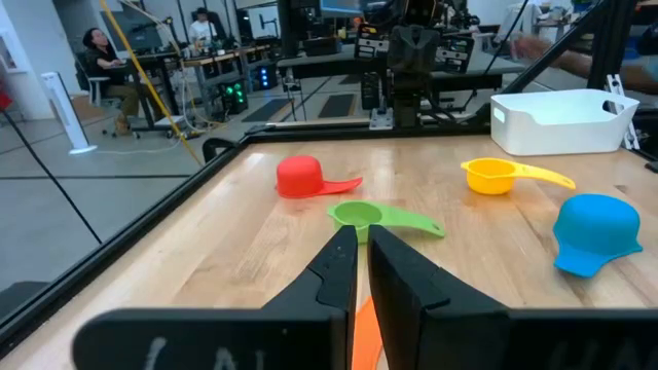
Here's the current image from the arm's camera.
Q: Is the gripper to the left of the yellow cup near (491,173) in the image?
A: yes
Q: Give me the side offset to the blue cup near (597,225), measured from the fingertips.
A: 255 mm right
Q: What advance is still needed to bring the fingertips level with the blue cup near (597,225)?
A: 201 mm
Q: If the end effector travels 200 mm straight along where it's pointed, does it stop short of the yellow cup near (491,173)?
A: yes
